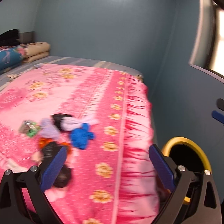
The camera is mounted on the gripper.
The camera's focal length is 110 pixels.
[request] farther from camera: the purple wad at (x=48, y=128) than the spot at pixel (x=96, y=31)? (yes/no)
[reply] no
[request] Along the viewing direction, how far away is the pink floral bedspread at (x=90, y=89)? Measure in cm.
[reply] Maybe 63.6cm.
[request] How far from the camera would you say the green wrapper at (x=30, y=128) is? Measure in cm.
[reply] Estimated at 29.6cm.
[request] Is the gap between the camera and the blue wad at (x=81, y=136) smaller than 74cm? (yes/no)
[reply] yes
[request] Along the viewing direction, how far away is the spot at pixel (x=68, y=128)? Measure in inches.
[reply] About 12.7in from the camera.
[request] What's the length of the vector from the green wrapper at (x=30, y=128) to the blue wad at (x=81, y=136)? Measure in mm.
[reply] Close to 199mm.
